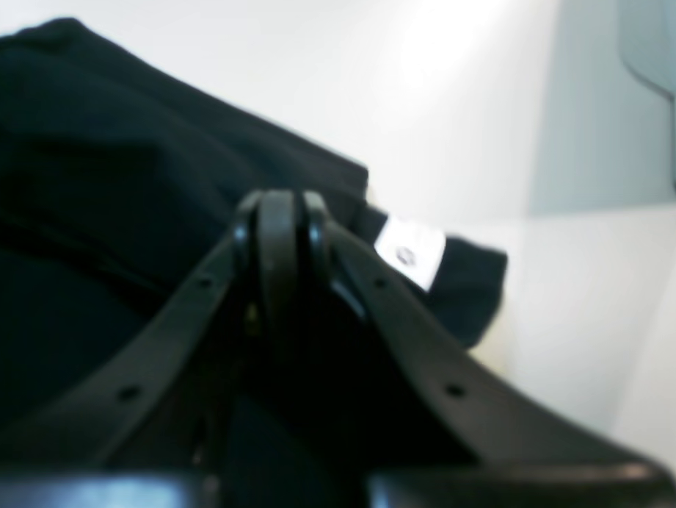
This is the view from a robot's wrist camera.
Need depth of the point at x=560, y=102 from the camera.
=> 33.8 cm
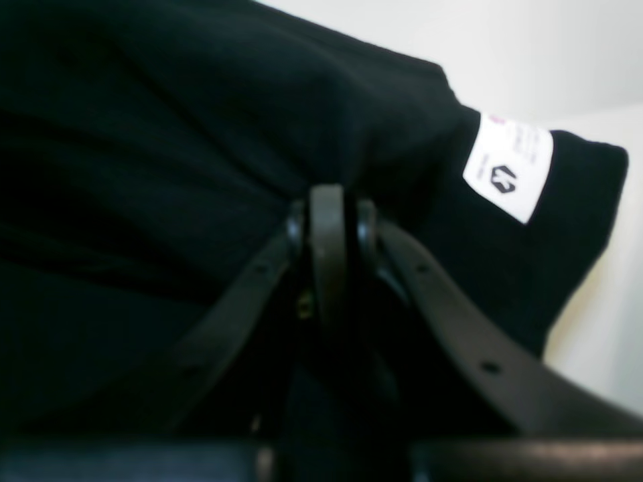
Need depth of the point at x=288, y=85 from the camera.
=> 13.3 cm
